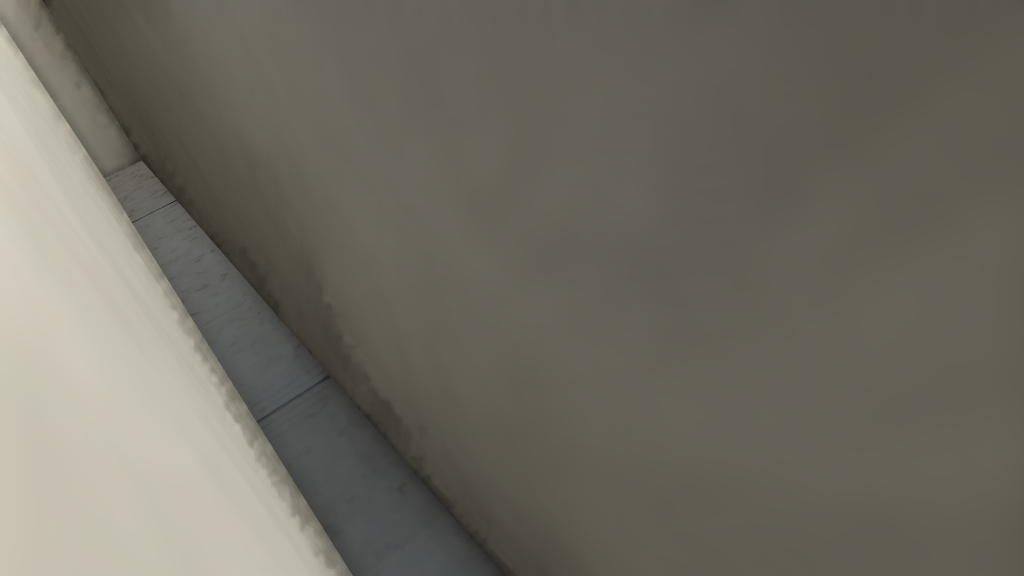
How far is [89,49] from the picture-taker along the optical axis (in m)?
2.65

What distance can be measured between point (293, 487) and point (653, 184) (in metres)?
1.09

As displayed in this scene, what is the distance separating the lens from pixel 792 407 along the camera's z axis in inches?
12.40

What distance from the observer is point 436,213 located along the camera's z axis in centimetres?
55.3

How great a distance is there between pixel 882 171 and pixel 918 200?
0.01 meters

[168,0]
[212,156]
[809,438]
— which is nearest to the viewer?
[809,438]

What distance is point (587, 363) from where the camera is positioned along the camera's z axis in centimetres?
47.1

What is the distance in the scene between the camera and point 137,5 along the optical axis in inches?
47.06

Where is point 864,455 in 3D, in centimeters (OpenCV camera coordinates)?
(13.7, 6.5, 29.3)

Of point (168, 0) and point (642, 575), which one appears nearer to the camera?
point (642, 575)

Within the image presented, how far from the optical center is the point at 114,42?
70.98 inches

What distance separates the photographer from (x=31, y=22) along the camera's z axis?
3.45 m

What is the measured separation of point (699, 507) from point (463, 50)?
0.29m

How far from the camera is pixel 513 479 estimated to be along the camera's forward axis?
0.81 m

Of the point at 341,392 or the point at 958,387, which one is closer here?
the point at 958,387

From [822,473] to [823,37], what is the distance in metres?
0.19

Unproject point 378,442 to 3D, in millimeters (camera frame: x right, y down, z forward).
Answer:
(-287, 332, 1616)

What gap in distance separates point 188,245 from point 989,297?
9.577 feet

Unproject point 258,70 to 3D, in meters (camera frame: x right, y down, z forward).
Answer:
(-0.258, -0.221, 0.766)

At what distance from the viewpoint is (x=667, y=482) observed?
1.535ft

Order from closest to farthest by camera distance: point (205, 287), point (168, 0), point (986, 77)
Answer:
point (986, 77), point (168, 0), point (205, 287)

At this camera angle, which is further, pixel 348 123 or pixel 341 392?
pixel 341 392

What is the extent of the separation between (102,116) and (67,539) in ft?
13.90
